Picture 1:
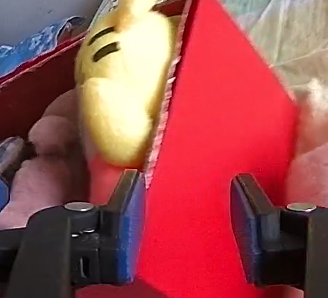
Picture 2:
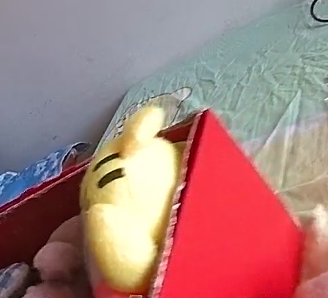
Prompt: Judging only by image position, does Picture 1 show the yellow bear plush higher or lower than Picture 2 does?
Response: higher

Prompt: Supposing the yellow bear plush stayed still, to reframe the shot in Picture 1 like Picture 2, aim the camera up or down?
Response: up

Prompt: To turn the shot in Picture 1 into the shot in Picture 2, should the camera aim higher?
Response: yes

